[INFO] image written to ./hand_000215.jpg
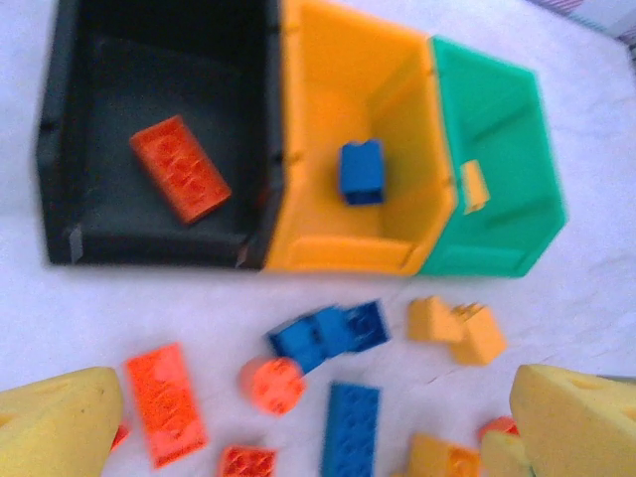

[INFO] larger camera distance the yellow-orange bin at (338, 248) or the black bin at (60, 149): the yellow-orange bin
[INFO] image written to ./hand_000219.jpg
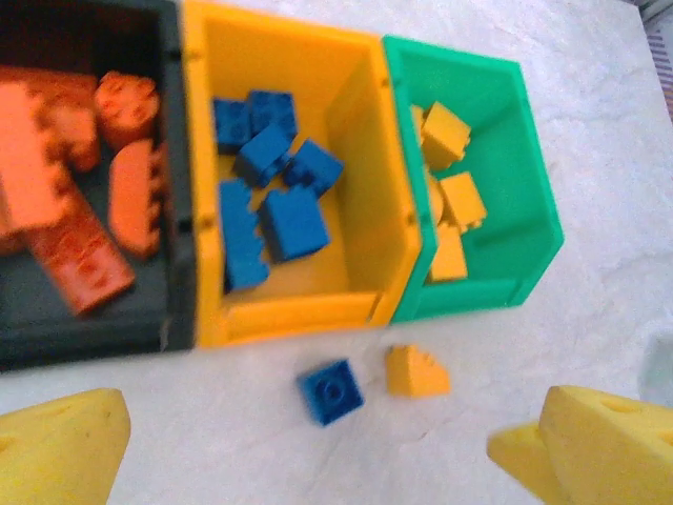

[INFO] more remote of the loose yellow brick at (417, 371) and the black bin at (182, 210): the loose yellow brick
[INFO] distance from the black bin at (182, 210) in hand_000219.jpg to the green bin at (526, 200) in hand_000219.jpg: 239 mm
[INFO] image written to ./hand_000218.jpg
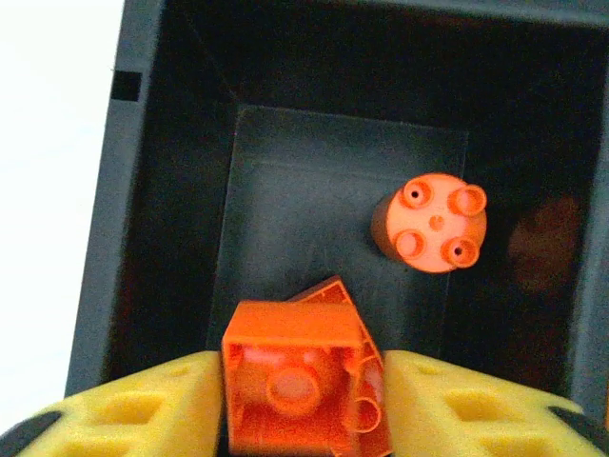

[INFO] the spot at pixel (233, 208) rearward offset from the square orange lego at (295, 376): 75 mm
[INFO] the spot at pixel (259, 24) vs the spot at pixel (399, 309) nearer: the spot at pixel (259, 24)
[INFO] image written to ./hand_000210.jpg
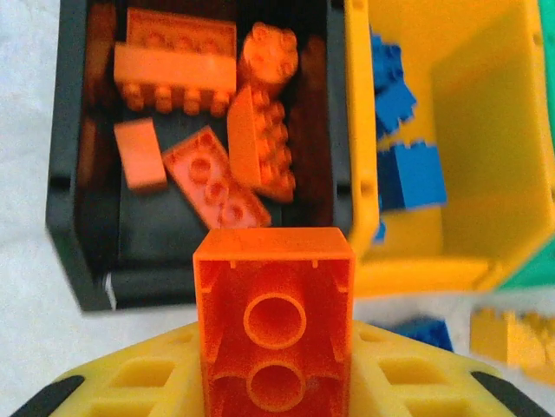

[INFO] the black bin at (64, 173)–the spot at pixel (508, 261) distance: 231 mm
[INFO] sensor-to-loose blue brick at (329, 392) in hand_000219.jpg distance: 260 mm
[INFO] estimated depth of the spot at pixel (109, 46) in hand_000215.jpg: 274 mm
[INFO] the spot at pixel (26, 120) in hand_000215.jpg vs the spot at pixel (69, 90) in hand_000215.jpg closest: the spot at pixel (69, 90) in hand_000215.jpg
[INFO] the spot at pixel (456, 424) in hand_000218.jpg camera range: 59 mm
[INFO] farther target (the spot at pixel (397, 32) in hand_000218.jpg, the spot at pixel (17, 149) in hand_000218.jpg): the spot at pixel (17, 149) in hand_000218.jpg
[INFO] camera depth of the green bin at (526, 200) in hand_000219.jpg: 299 mm
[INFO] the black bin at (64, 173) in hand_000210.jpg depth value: 123 mm
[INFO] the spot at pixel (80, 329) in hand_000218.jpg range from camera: 86 mm
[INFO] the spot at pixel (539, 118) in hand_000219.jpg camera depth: 428 mm
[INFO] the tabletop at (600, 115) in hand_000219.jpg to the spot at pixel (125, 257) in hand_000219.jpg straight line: 517 mm
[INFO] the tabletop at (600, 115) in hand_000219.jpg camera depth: 473 mm
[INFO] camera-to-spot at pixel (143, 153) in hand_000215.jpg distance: 246 mm
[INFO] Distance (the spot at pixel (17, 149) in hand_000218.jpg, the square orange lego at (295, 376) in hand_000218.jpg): 170 mm
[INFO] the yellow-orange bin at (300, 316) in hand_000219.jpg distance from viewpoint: 236 mm
